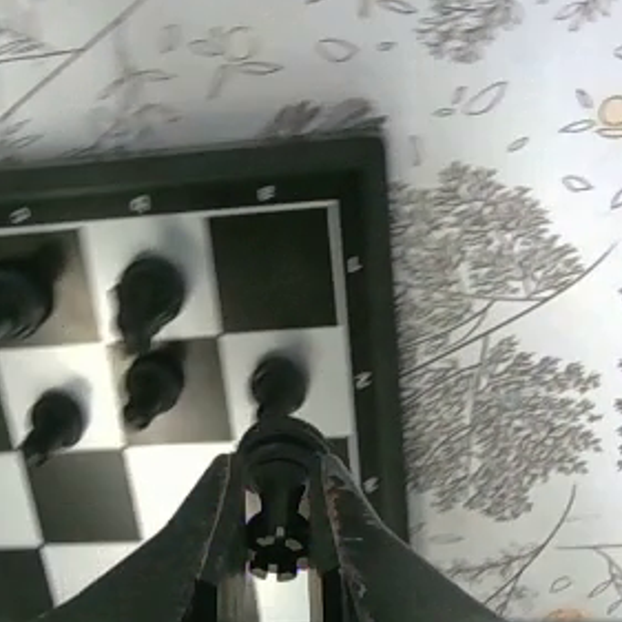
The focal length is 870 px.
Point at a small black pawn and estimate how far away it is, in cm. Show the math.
Pixel: (153, 381)
Edge pixels: (153, 353), (153, 419)
Span in pixels = 419 - 353 = 66 px
Real span ~ 1.8 cm
Depth = focal length * real span / span in pixels = 870 * 1.8 / 66 = 23.7 cm
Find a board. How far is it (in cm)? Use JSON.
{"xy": [271, 229], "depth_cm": 21.5}
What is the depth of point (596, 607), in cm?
26.9
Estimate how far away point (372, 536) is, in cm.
10.5
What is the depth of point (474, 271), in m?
0.231
